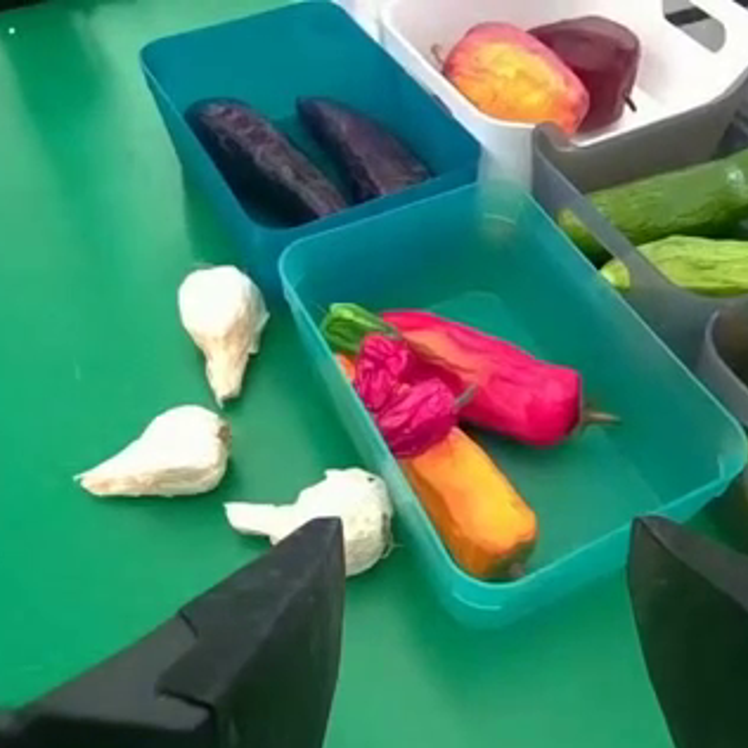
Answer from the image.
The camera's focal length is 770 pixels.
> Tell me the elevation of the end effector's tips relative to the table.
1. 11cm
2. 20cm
2
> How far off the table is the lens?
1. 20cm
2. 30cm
2
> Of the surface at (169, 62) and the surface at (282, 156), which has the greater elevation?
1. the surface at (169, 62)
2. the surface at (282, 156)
1
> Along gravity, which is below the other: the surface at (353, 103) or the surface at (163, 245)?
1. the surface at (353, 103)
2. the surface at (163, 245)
2
